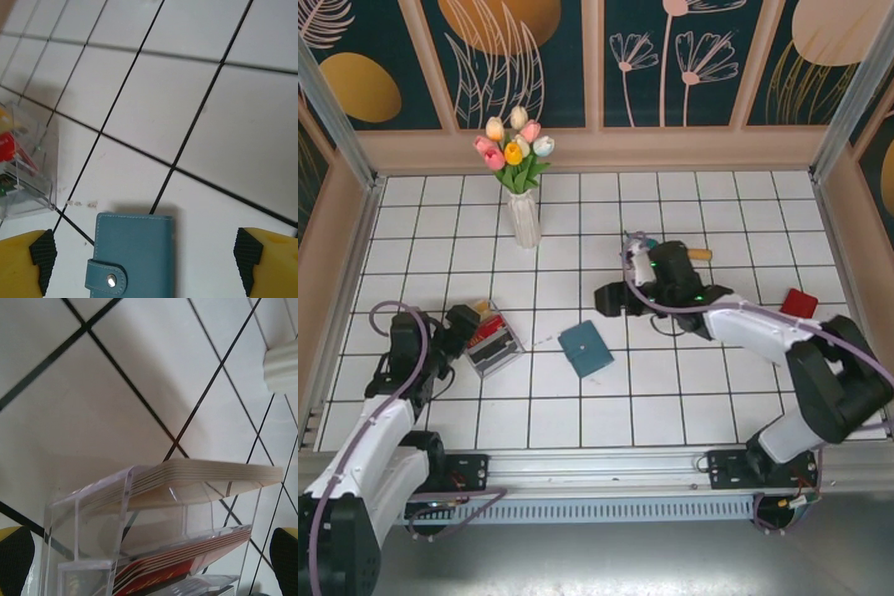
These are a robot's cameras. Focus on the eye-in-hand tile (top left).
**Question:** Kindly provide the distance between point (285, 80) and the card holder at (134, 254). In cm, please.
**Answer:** Roughly 17.4 centimeters in a straight line.

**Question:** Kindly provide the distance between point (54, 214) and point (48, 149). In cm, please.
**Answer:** Roughly 8.3 centimeters in a straight line.

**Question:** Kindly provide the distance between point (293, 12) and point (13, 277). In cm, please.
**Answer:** Roughly 24.4 centimeters in a straight line.

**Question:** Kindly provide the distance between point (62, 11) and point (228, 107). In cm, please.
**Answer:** Roughly 33.6 centimeters in a straight line.

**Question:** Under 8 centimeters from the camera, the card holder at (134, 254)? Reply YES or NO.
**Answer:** NO

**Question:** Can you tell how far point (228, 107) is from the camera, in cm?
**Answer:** I'd say 20.2 centimeters.

